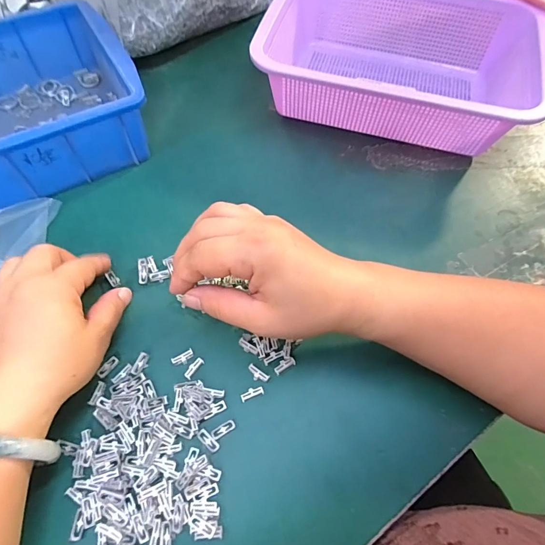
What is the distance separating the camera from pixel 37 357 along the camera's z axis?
0.702ft

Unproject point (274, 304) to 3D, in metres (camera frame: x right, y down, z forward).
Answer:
(0.001, 0.018, 0.210)

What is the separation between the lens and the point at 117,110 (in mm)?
307

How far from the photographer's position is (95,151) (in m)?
0.332

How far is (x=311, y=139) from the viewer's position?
39.0 centimetres

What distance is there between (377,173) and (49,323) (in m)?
0.306

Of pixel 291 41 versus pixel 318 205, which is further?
pixel 291 41

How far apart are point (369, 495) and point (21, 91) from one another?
49.8cm

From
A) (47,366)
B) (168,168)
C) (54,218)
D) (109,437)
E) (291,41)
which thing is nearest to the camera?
(47,366)

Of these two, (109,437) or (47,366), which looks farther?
(109,437)

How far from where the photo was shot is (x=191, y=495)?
9.01 inches

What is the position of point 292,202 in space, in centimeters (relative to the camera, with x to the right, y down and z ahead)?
(1.9, -6.5, 35.3)

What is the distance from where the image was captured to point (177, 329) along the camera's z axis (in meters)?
0.291

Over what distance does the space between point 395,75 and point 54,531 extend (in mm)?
526

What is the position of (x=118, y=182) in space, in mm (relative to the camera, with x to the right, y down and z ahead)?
(-147, -86, 355)

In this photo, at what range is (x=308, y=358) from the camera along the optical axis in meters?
0.281

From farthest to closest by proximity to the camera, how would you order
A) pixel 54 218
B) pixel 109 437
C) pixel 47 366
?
1. pixel 54 218
2. pixel 109 437
3. pixel 47 366

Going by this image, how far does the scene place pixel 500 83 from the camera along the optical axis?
1.283ft

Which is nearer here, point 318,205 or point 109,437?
point 109,437

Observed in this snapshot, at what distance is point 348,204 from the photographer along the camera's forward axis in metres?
0.354

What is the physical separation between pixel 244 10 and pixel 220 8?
41 millimetres

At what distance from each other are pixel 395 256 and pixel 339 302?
0.137 m

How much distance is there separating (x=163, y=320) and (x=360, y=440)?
168 mm
